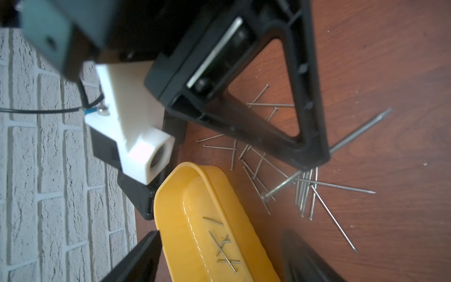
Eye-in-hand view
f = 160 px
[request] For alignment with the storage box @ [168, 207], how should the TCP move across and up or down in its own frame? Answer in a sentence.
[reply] Move the gripper 105mm left and 154mm down.
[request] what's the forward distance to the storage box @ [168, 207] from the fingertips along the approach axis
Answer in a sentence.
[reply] It's 163mm.
